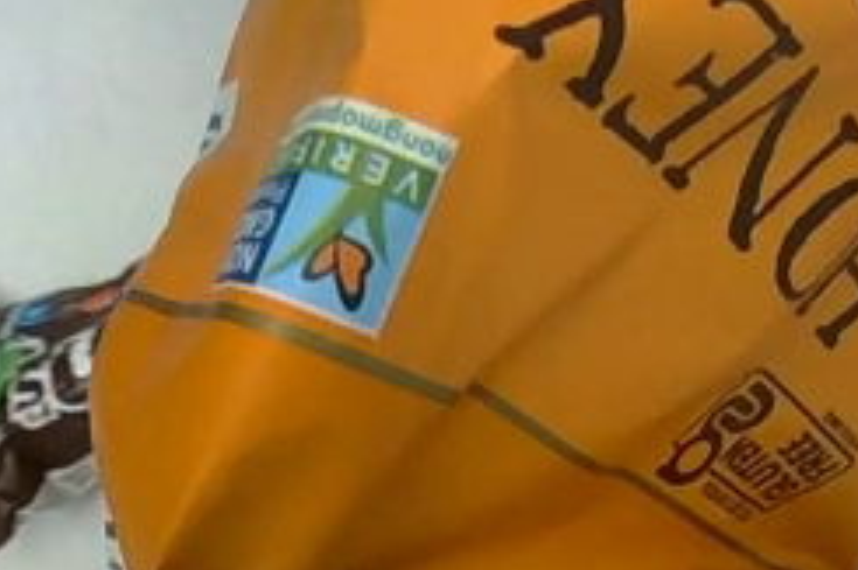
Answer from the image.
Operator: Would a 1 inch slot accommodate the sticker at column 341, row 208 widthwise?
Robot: yes
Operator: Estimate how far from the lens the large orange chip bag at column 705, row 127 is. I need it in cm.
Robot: 12.7 centimetres
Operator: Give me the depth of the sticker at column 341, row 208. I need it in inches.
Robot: 4.5 inches
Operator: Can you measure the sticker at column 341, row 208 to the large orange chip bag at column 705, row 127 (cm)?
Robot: 3.8 centimetres
